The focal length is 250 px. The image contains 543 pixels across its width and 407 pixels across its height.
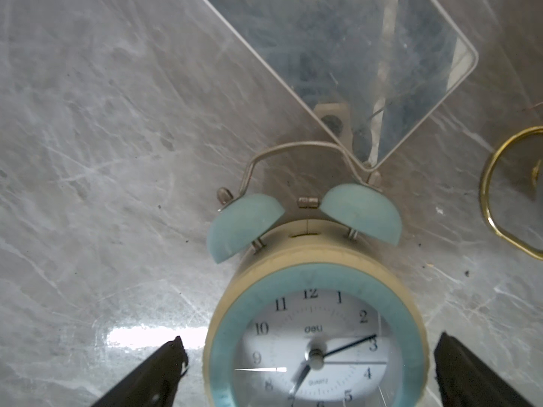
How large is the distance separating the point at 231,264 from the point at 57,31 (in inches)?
5.13

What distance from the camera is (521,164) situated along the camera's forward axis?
118 millimetres

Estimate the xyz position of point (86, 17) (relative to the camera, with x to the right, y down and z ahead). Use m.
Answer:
(-0.084, -0.079, 0.131)

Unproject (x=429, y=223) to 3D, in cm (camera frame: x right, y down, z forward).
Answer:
(8.6, 1.0, 12.6)

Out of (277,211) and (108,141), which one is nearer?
(277,211)

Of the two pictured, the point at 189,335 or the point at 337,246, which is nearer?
the point at 337,246

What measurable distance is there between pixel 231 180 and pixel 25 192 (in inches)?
4.05

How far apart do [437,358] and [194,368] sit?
0.422ft

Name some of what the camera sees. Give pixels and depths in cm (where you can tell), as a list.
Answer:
- alarm clock (314,337): 9.5 cm
- flat mirror-like plate (355,65)

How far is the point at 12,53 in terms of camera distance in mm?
136

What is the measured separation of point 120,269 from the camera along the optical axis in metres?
0.14

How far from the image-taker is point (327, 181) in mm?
129

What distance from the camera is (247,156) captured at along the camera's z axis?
5.18 inches

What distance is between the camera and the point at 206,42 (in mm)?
127

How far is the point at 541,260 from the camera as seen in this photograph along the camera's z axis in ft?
0.40

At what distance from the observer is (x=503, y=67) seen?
0.11 meters

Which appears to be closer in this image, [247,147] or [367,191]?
[367,191]
